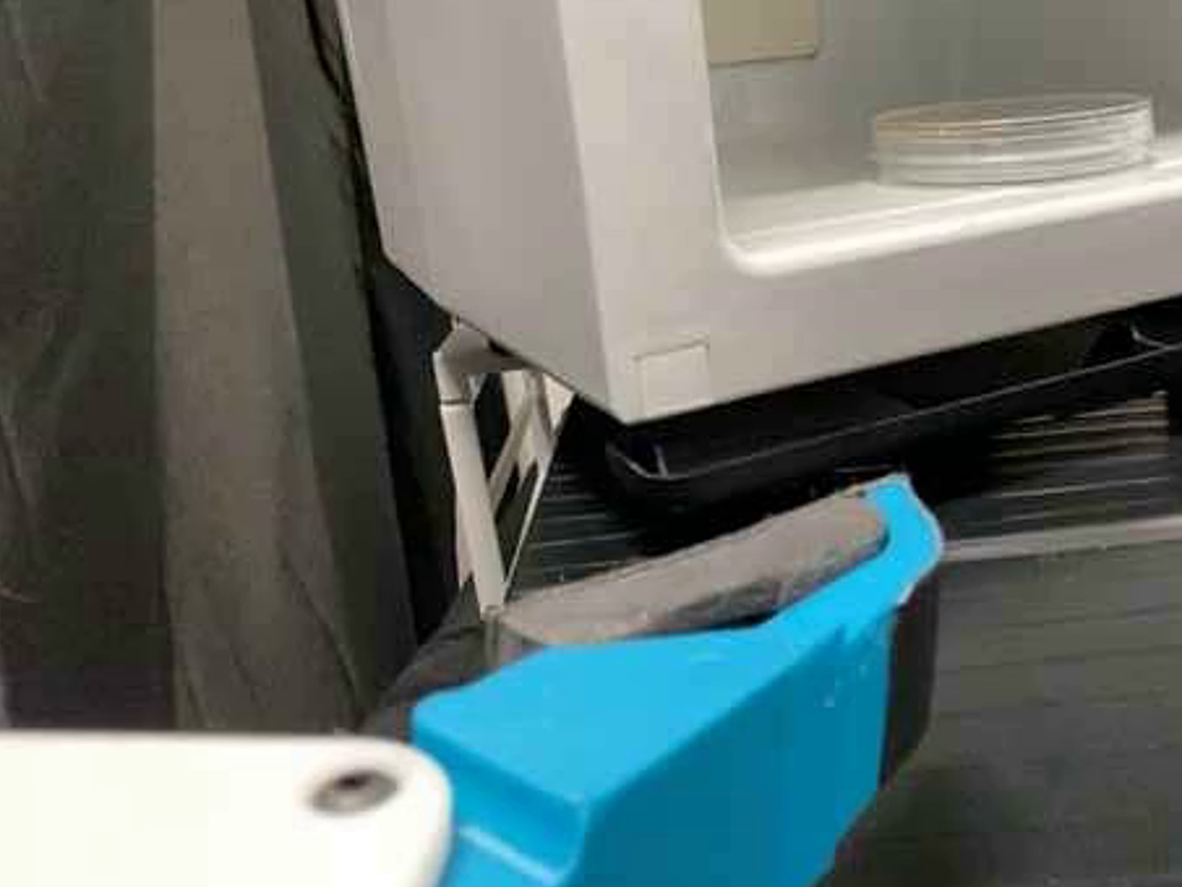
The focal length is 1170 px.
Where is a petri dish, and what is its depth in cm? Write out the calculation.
Location: (1013, 136)
Edges: (872, 153), (1153, 131)
Apparent size = sqrt((1153 - 872)^2 + (153 - 131)^2) = 282 px
True size ≈ 9.4 cm
Depth = focal length * true size / apparent size = 1170 * 9.4 / 282 = 39.0 cm
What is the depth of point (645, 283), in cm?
29.6
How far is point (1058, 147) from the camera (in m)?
0.381
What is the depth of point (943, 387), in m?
0.346
